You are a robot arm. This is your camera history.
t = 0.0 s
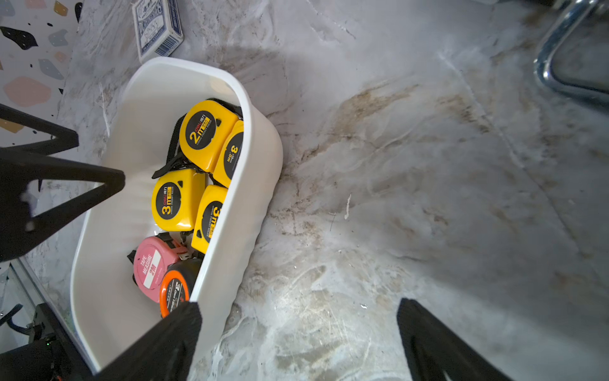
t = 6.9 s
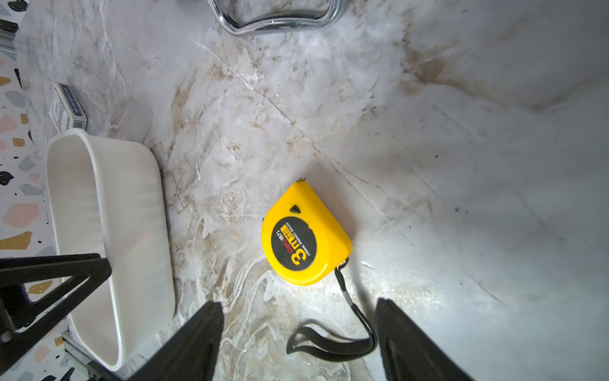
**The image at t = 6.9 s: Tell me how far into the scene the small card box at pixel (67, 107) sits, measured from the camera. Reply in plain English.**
Around 0.343 m.

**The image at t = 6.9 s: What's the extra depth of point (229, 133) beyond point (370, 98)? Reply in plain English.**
Point (229, 133) is 0.064 m farther back.

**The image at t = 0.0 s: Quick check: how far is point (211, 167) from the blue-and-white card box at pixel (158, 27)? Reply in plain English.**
Roughly 0.209 m in a straight line.

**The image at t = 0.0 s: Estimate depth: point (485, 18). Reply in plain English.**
Around 0.137 m.

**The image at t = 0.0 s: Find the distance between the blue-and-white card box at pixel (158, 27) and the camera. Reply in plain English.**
I'd say 0.269 m.

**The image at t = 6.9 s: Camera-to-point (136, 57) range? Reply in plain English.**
It's 0.264 m away.

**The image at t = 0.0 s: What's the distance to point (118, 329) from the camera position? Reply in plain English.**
I'd estimate 0.205 m.

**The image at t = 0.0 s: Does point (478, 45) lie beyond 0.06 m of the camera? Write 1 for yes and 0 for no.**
1

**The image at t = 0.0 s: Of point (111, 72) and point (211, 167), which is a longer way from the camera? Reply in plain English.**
I'd go with point (111, 72).

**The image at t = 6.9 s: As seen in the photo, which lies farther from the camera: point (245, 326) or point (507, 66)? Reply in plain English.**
Point (245, 326) is farther.

